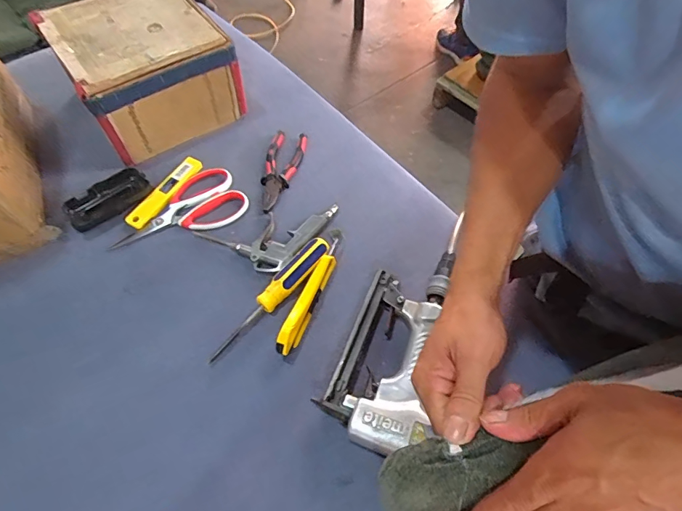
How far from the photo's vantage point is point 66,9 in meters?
0.627

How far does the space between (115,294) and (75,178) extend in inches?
8.66

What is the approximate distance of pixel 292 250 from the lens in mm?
554

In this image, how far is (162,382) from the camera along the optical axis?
0.487 metres

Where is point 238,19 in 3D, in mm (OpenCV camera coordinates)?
(-515, -1189, 2153)

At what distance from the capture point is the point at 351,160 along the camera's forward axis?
0.653 meters

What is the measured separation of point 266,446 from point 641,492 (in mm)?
335

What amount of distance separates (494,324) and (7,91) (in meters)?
0.719

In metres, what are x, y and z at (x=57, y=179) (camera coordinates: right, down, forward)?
(-0.411, -0.110, 0.622)

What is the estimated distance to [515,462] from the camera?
26.5 centimetres

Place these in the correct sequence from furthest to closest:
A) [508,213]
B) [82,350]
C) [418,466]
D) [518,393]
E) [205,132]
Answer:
[205,132]
[82,350]
[508,213]
[518,393]
[418,466]

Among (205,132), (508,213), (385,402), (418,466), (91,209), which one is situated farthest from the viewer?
(205,132)

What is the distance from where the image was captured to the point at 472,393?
11.40 inches

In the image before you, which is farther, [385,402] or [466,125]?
[466,125]

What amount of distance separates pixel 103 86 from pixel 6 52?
1.493 meters

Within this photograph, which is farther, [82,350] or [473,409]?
[82,350]

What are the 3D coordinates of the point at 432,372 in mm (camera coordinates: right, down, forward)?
(66, 84, 307)

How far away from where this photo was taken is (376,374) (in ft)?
1.565

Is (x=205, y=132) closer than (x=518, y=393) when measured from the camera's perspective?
No

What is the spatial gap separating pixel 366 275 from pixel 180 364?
246 mm

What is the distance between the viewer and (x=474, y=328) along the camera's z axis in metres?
0.305

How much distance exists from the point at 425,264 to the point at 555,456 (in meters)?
0.331

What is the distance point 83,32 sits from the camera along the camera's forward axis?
1.997ft
